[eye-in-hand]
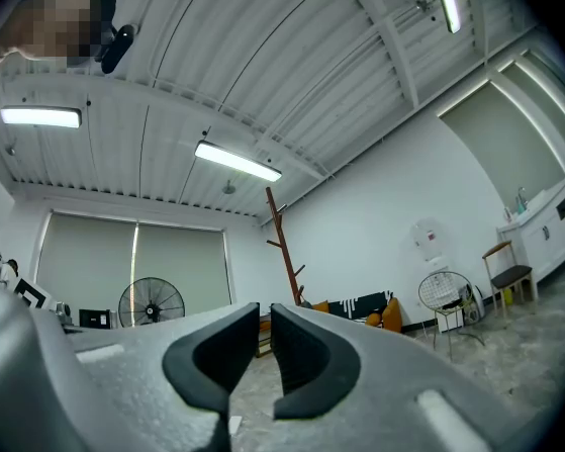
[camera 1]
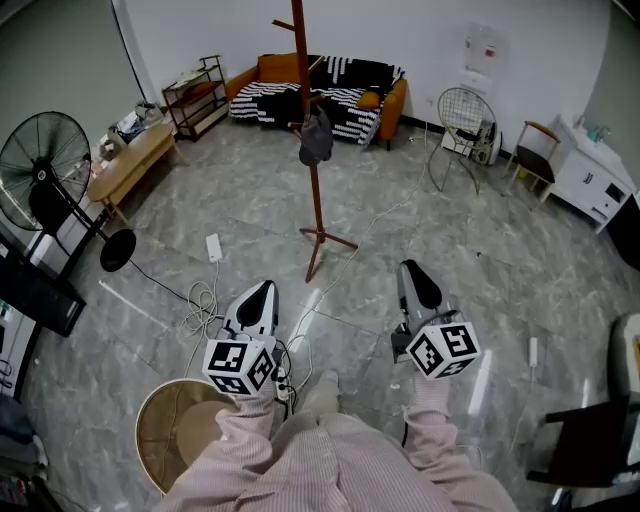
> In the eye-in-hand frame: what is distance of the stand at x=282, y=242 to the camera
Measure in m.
roughly 0.84 meters
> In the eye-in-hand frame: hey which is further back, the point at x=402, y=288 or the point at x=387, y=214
the point at x=387, y=214
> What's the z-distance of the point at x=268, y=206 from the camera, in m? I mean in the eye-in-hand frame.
roughly 3.45 meters
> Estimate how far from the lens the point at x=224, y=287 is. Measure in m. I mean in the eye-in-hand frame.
roughly 2.70 meters
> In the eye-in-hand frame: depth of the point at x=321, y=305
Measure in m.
roughly 2.34 meters
